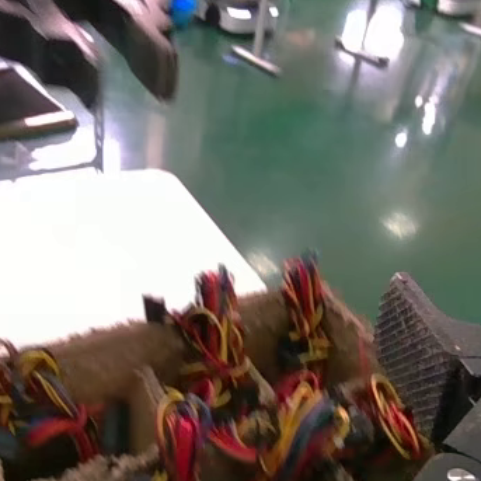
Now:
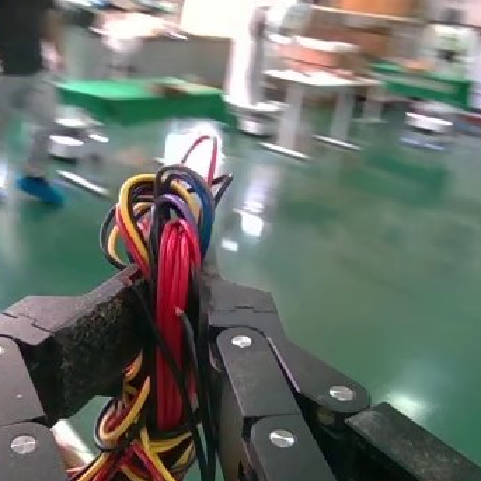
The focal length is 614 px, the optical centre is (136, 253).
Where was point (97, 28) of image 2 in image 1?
out of view
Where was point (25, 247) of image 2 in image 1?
[197, 124]
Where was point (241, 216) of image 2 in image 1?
[423, 110]
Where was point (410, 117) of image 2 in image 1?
out of view
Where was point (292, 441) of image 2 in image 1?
on the gripper
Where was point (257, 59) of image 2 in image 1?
out of view
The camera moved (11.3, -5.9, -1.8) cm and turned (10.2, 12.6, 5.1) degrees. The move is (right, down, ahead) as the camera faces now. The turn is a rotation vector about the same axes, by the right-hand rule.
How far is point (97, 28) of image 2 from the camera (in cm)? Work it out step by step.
Same point in image 1: out of view, so can't triangulate
Depth by eye: about 422.7 cm
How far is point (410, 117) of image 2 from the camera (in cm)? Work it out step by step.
Same point in image 1: out of view, so can't triangulate
Depth by eye: about 525.7 cm
